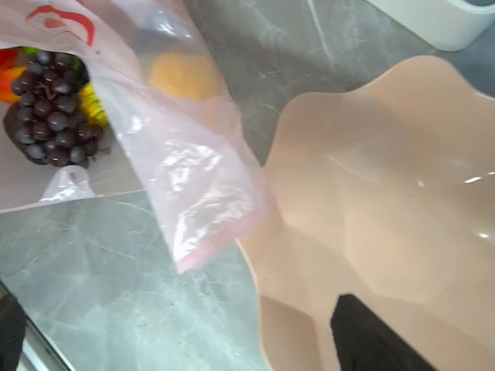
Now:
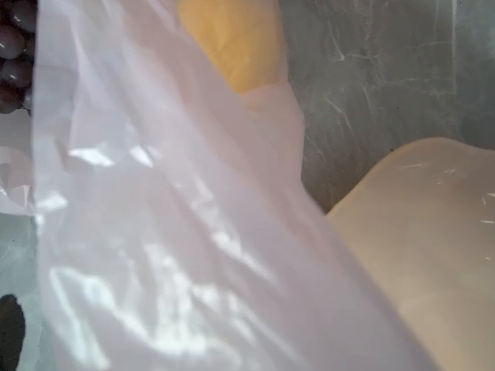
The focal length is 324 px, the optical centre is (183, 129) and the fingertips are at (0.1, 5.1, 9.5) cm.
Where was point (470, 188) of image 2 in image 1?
[336, 114]
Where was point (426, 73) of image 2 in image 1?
[315, 69]
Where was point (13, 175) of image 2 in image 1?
[77, 176]
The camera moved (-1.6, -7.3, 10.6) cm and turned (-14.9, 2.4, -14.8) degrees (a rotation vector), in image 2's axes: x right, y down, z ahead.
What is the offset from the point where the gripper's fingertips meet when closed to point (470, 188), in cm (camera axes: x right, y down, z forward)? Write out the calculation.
Same point in image 1: (336, 114)
Lens distortion: small
Corrected for the turn = (336, 114) rotated by (14.9, -2.4, 14.8) degrees = (334, 68)
Shift in x = 334 - 470 = -136 px
Pixels from centre = 334 - 183 = 151 px
Depth = (focal length × move right - pixels from centre × move ahead) / shift = (324 × (-1.6) - 151 × 10.6) / (-136) = (-518.4 - 1600.6) / (-136) = -2119 / (-136) = 15.6 cm
Right of the camera ≈ 13.9 cm
Down from the camera ≈ 2.7 cm
Offset = (right, down, depth) - fingertips = (13.9, 2.7, 15.6) - (0.1, 5.1, 9.5) = (13.8, -2.4, 6.1) cm
Would closing now pinch that exact spot? no
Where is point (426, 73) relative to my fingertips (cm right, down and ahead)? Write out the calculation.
Same point in image 1: (315, 69)
Lens distortion: small
Corrected for the turn = (315, 69) rotated by (14.9, -2.4, 14.8) degrees = (331, 16)
Shift in x = 331 - 426 = -95 px
Pixels from centre = 331 - 183 = 148 px
Depth = (focal length × move right - pixels from centre × move ahead) / shift = (324 × (-1.6) - 148 × 10.6) / (-95) = (-518.4 - 1568.8) / (-95) = -2087.2 / (-95) = 22.0 cm
Right of the camera ≈ 16.6 cm
Down from the camera ≈ -3.5 cm
Offset = (right, down, depth) - fingertips = (16.6, -3.5, 22.0) - (0.1, 5.1, 9.5) = (16.5, -8.6, 12.5) cm
Would closing now pinch that exact spot? no
